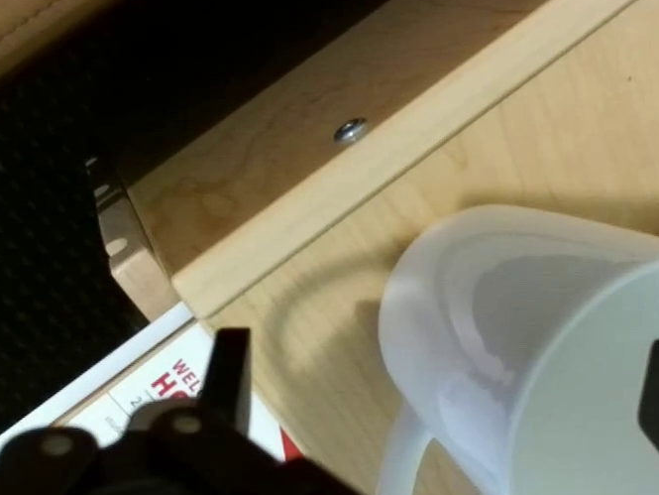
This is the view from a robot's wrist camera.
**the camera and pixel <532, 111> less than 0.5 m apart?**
yes

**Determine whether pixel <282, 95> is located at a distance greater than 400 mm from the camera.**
no

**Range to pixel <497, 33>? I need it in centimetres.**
25.9 cm

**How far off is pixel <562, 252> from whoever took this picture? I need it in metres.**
0.201 m

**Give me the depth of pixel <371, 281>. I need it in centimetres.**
26.1 cm

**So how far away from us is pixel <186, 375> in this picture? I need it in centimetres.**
27.9 cm

